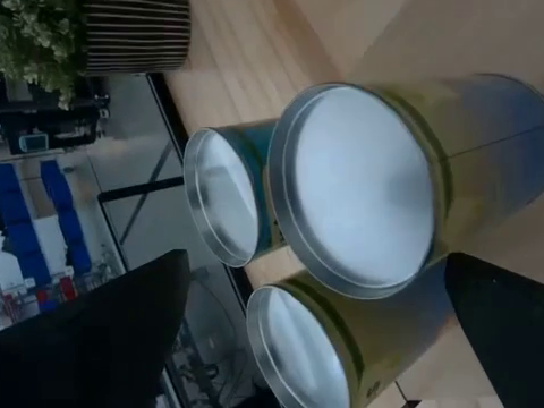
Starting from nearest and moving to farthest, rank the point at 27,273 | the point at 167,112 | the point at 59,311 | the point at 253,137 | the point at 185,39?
the point at 59,311
the point at 253,137
the point at 185,39
the point at 167,112
the point at 27,273

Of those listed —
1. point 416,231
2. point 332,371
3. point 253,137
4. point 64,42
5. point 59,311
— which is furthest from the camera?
point 64,42

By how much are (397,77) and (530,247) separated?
10.4 centimetres

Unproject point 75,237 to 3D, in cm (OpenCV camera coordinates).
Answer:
(-207.7, 35.5, 399.3)

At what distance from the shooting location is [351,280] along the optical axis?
4.50 inches

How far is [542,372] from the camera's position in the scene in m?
0.069

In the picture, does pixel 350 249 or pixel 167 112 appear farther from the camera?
pixel 167 112

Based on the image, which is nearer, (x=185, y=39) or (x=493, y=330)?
(x=493, y=330)

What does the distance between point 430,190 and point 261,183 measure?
0.078 m

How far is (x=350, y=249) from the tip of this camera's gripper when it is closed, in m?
0.010

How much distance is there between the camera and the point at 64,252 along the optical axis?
13.110ft

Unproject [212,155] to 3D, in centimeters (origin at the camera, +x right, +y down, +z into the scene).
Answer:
(-2.6, -2.1, 16.5)

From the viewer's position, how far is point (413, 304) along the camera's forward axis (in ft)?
0.545

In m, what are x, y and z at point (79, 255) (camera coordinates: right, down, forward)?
(-2.026, 0.546, 3.983)

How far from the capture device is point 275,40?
0.315 m

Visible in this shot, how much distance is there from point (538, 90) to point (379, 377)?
0.434 ft

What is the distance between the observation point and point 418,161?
0.088m

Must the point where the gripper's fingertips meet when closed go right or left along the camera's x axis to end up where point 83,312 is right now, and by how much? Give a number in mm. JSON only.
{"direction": "left", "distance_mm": 51}

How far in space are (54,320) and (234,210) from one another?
10.2cm

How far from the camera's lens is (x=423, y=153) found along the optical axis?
87mm

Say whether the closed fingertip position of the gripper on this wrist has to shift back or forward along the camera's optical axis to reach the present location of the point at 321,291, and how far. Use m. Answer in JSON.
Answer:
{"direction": "forward", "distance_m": 0.040}

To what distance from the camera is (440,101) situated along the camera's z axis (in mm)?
102

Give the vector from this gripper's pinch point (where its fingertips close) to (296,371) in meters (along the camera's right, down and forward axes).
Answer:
(-0.006, 0.049, 0.042)

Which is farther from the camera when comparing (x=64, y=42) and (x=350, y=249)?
(x=64, y=42)

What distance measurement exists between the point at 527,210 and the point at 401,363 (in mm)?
86

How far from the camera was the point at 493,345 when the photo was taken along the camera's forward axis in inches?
3.25

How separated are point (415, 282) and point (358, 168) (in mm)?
96
